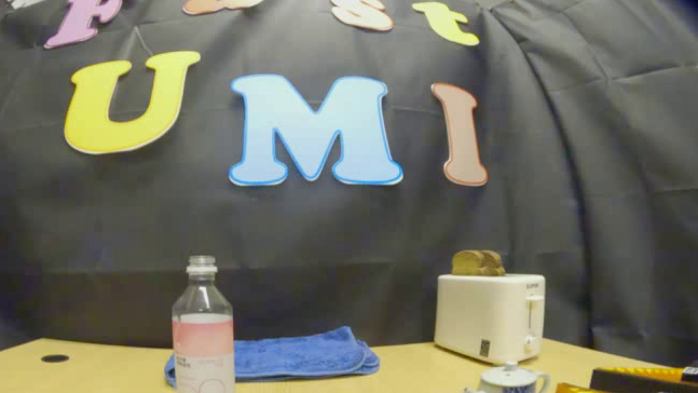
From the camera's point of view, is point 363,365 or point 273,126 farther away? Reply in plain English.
That would be point 273,126.
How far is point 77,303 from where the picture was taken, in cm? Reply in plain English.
It's about 55.6 cm away.
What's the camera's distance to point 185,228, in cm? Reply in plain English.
Depth: 65.8 cm.
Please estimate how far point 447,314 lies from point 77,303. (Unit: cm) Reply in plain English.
Roughly 83.2 cm.
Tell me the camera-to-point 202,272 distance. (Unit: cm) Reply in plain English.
32.3 cm or so.
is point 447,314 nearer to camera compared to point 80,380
no
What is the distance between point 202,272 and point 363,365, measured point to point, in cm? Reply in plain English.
Looks like 36.1 cm.
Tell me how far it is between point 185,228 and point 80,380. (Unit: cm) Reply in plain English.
Straight line: 40.9 cm.
